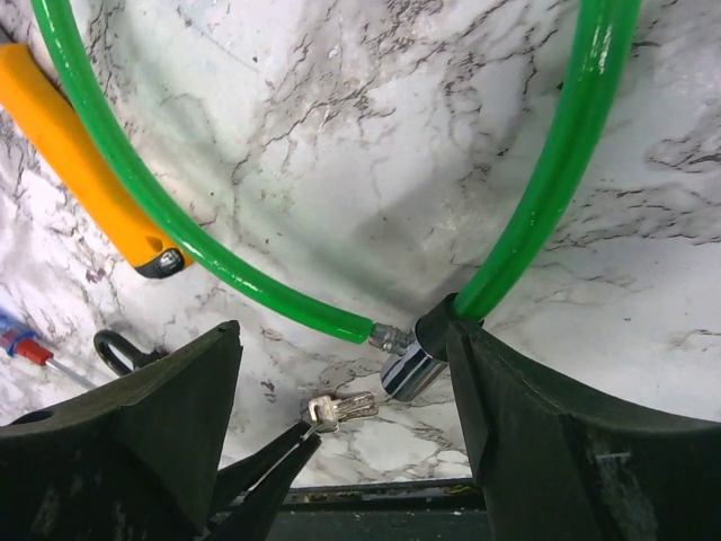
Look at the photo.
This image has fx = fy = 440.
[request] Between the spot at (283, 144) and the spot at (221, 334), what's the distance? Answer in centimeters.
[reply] My estimate is 7.9 centimeters.
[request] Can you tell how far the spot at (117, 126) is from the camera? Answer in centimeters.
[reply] The spot at (117, 126) sits about 16.5 centimeters away.
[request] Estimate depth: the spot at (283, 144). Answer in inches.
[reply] I'd say 6.7 inches.
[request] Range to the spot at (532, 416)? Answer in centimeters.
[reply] The depth is 7.8 centimeters.
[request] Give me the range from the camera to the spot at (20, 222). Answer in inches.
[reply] It's roughly 11.0 inches from the lens.
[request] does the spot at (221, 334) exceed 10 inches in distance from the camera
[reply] no
